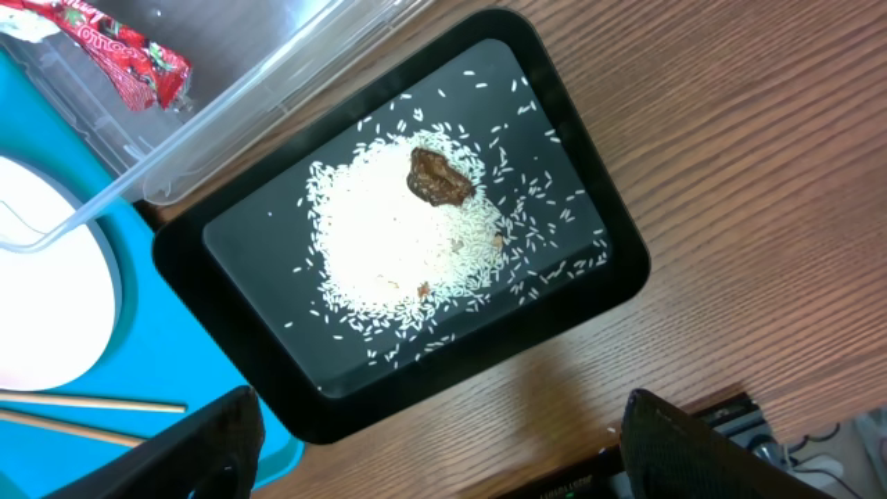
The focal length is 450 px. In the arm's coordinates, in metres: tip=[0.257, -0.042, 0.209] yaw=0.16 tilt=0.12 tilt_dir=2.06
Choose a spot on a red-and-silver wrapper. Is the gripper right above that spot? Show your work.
Red-and-silver wrapper: at (146, 69)
Going straight down, the gripper lands at: (454, 202)
Gap right in the picture ≈ -0.164 m
Gap up in the picture ≈ 0.079 m
Picture right, in the arm's axes = (cos(yaw), sin(yaw)) = (cos(0.16), sin(0.16)) = (0.987, 0.159)
Picture up, in the arm's axes = (-sin(yaw), cos(yaw)) = (-0.159, 0.987)
Move = gap right × picture right + gap up × picture up = -0.164 × (0.987, 0.159) + 0.079 × (-0.159, 0.987) = (-0.174, 0.052) m
Goal = tip + move = (0.257, -0.042) + (-0.174, 0.052) = (0.083, 0.010) m
Length of the move = √((-0.174)² + 0.052²) = 0.182 m
Lined up (within 0.02 m)? 0.182 ≥ 0.02, so no
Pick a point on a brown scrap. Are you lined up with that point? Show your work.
Brown scrap: at (438, 185)
Going straight down, the gripper lands at: (454, 202)
Gap right in the picture ≈ -0.009 m
Gap up in the picture ≈ 0.012 m
Picture right, in the arm's axes = (cos(yaw), sin(yaw)) = (cos(0.16), sin(0.16)) = (0.987, 0.159)
Picture up, in the arm's axes = (-sin(yaw), cos(yaw)) = (-0.159, 0.987)
Move = gap right × picture right + gap up × picture up = -0.009 × (0.987, 0.159) + 0.012 × (-0.159, 0.987) = (-0.011, 0.010) m
Goal = tip + move = (0.257, -0.042) + (-0.011, 0.010) = (0.246, -0.032) m
Length of the move = √((-0.011)² + 0.010²) = 0.015 m
Lined up (within 0.02 m)? 0.015 < 0.02, so yes
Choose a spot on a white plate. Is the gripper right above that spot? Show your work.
White plate: at (60, 282)
Going straight down, the gripper lands at: (454, 202)
Gap right in the picture ≈ -0.294 m
Gap up in the picture ≈ -0.066 m
Picture right, in the arm's axes = (cos(yaw), sin(yaw)) = (cos(0.16), sin(0.16)) = (0.987, 0.159)
Picture up, in the arm's axes = (-sin(yaw), cos(yaw)) = (-0.159, 0.987)
Move = gap right × picture right + gap up × picture up = -0.294 × (0.987, 0.159) + (-0.066) × (-0.159, 0.987) = (-0.280, -0.112) m
Goal = tip + move = (0.257, -0.042) + (-0.280, -0.112) = (-0.023, -0.154) m
Length of the move = √((-0.280)² + (-0.112)²) = 0.302 m
Lined up (within 0.02 m)? 0.302 ≥ 0.02, so no
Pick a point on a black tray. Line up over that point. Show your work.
Black tray: at (223, 248)
Going straight down, the gripper lands at: (454, 202)
Gap right in the picture ≈ -0.165 m
Gap up in the picture ≈ -0.038 m
Picture right, in the arm's axes = (cos(yaw), sin(yaw)) = (cos(0.16), sin(0.16)) = (0.987, 0.159)
Picture up, in the arm's axes = (-sin(yaw), cos(yaw)) = (-0.159, 0.987)
Move = gap right × picture right + gap up × picture up = -0.165 × (0.987, 0.159) + (-0.038) × (-0.159, 0.987) = (-0.157, -0.064) m
Goal = tip + move = (0.257, -0.042) + (-0.157, -0.064) = (0.100, -0.106) m
Length of the move = √((-0.157)² + (-0.064)²) = 0.170 m
Lined up before the move (within 0.02 m)? 0.170 ≥ 0.02, so no
